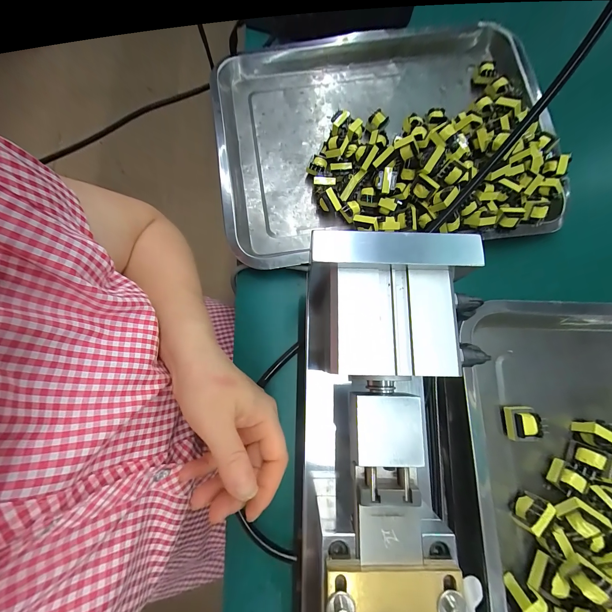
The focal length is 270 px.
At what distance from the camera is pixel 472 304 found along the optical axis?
0.195 meters

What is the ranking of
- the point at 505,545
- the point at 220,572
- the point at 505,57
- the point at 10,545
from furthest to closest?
the point at 220,572 > the point at 505,57 > the point at 505,545 > the point at 10,545

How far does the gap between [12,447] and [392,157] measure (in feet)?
1.172

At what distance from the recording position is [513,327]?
0.241 metres

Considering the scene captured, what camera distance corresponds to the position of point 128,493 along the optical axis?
185 mm

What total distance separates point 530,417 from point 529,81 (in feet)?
1.290

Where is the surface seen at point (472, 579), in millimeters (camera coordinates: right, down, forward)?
(111, 183, 182)

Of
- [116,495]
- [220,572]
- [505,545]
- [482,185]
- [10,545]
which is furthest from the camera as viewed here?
[220,572]

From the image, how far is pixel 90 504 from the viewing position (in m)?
0.159

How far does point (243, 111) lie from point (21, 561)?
43.0cm

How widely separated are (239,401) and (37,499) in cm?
10.7

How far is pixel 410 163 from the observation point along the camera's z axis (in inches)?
11.33

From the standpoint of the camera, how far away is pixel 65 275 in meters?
0.158

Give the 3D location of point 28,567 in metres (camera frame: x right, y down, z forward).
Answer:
(-0.141, 0.133, 0.139)

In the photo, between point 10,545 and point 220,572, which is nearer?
point 10,545

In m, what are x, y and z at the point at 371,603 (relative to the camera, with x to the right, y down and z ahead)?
(0.035, 0.162, 0.148)

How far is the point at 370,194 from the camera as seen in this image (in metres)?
0.298

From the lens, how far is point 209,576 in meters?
0.351

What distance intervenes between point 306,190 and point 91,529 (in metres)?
0.338

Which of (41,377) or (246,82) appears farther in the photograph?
(246,82)

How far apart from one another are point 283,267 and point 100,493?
21.7 centimetres

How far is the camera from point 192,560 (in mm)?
325

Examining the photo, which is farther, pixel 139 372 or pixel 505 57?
pixel 505 57
